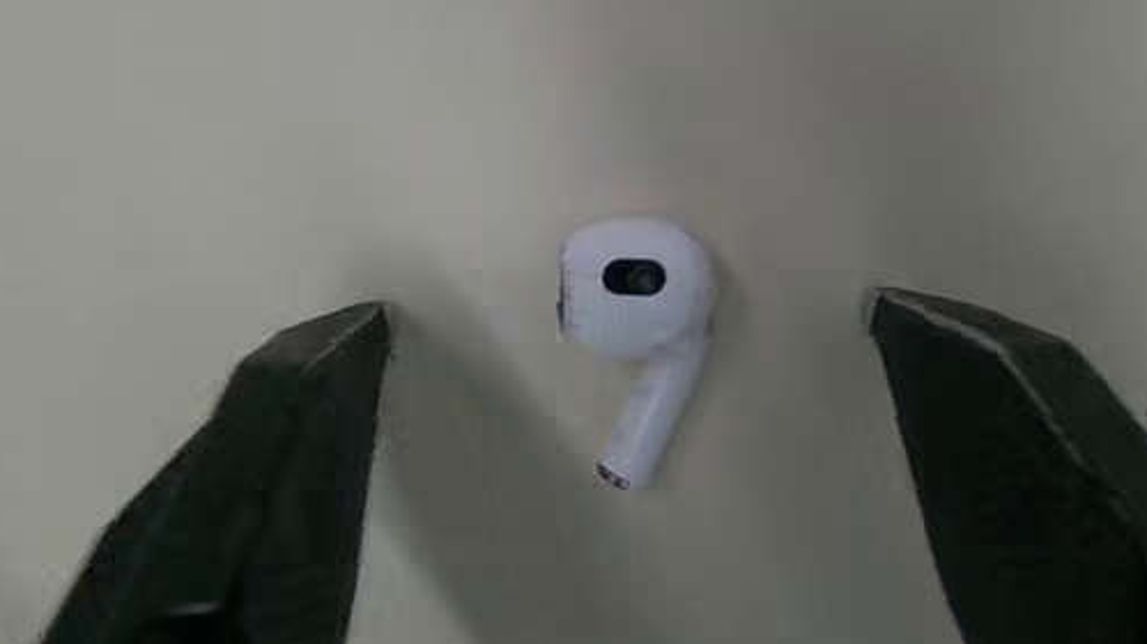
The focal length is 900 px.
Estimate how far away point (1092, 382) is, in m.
0.073
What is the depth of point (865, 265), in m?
0.103
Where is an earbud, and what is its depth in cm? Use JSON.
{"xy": [635, 272], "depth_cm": 10.1}
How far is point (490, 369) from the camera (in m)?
0.105
